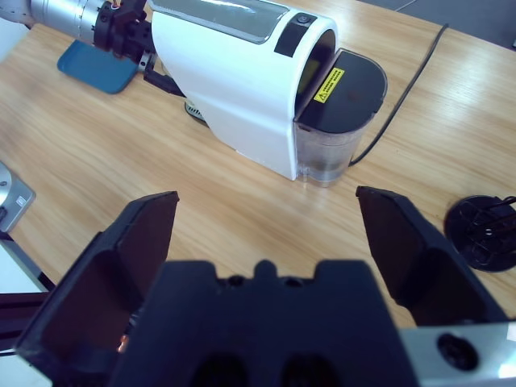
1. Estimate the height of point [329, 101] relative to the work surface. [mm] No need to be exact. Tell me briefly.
Its height is 168 mm.
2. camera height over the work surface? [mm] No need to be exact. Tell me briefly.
The camera is at 386 mm.
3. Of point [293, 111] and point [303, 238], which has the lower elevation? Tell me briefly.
It's point [303, 238].
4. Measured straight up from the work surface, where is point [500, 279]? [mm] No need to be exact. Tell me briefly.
It's 0 mm up.
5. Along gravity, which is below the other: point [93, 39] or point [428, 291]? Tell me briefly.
Point [93, 39] is lower.
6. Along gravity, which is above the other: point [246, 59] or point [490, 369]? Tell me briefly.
Point [490, 369] is higher.
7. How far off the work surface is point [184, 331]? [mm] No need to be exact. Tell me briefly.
It's 339 mm up.
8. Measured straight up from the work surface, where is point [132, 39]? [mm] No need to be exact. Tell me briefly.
Its height is 166 mm.
